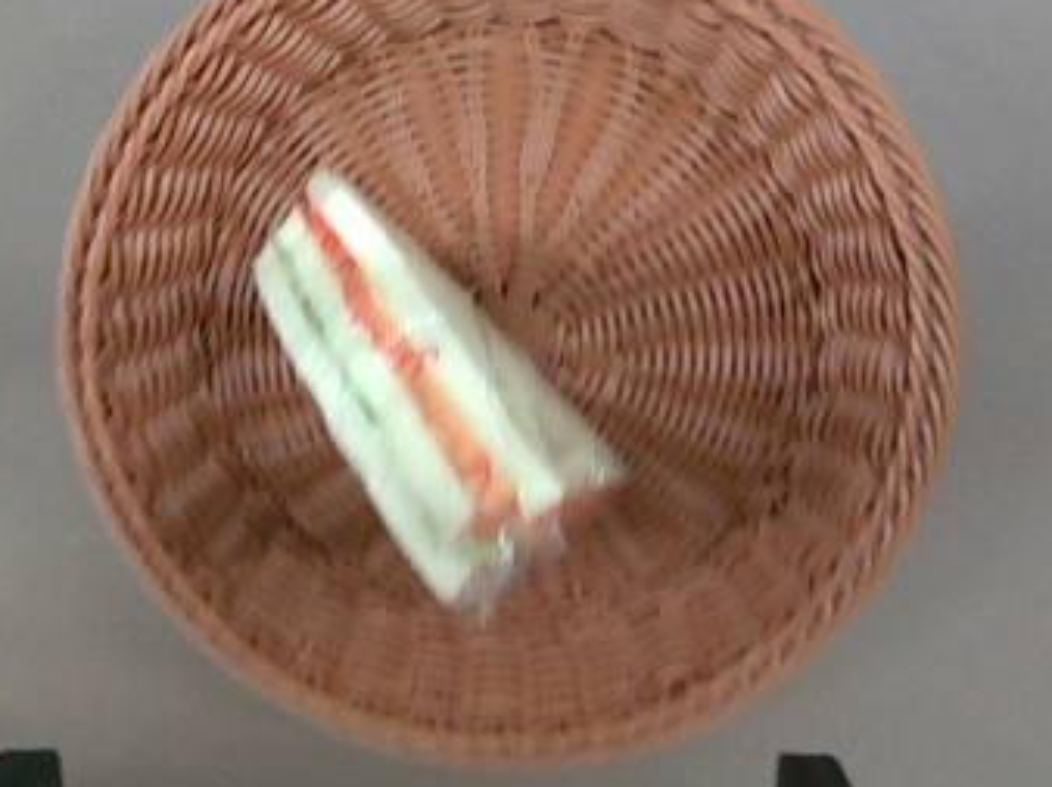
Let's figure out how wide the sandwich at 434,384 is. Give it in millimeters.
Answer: Roughly 60 mm.
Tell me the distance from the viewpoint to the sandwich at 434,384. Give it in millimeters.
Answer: Roughly 351 mm.
